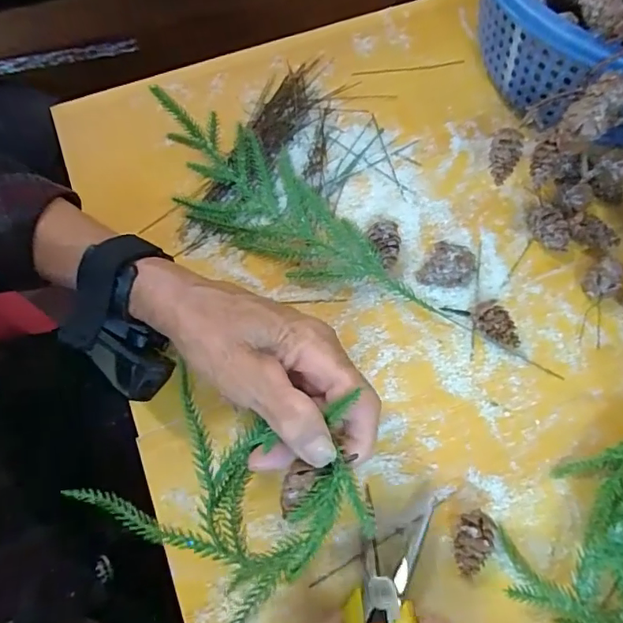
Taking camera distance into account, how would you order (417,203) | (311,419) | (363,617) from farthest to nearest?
(417,203)
(363,617)
(311,419)

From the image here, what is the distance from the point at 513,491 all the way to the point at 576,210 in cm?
20.3

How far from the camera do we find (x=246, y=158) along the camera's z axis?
397mm

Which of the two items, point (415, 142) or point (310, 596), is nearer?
point (310, 596)

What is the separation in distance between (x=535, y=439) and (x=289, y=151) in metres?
0.272

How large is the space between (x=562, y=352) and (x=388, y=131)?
21.9 cm

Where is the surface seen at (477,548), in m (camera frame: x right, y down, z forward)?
(0.090, 0.129, 0.280)

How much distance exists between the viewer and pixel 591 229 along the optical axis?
1.199 ft

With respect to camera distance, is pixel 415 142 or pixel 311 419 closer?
pixel 311 419

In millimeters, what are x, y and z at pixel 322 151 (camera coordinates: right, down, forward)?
(9, -128, 412)

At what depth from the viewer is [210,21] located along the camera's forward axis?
0.719m

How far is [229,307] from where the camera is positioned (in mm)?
248

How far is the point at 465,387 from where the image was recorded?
1.101 ft

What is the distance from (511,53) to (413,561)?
14.05 inches

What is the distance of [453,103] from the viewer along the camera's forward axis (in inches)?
17.26

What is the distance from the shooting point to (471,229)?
386mm

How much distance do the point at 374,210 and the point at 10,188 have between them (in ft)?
0.787

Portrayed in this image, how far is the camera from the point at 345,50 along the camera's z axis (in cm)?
46.1

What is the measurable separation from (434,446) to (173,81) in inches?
14.36

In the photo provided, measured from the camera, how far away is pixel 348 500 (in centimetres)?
24.3

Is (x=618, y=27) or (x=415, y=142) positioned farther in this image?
(x=415, y=142)

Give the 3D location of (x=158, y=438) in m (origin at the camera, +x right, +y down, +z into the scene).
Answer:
(-0.097, 0.081, 0.326)

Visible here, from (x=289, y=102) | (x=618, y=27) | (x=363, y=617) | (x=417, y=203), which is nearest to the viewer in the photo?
(x=363, y=617)
